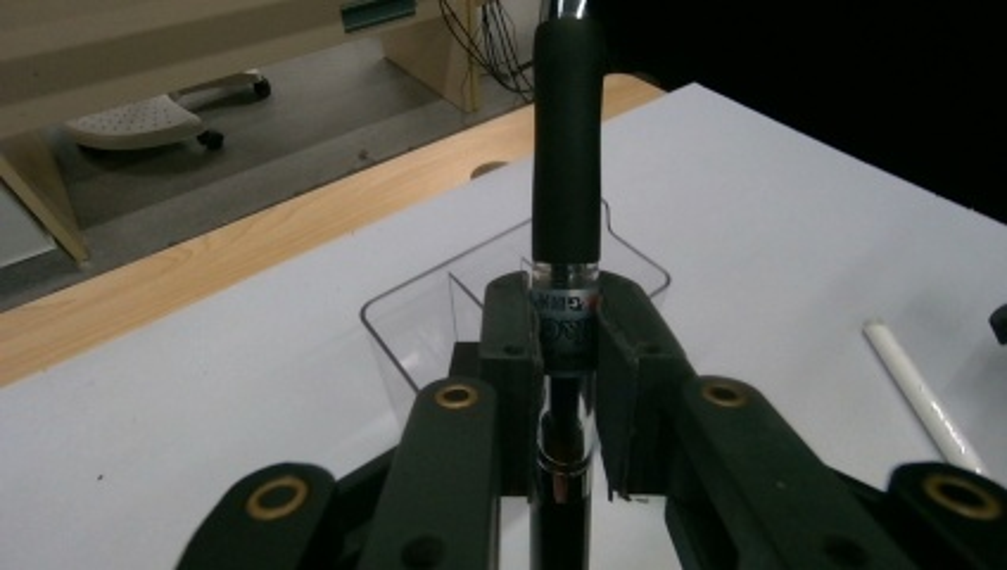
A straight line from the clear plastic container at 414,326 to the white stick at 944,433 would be 11.3 in long.
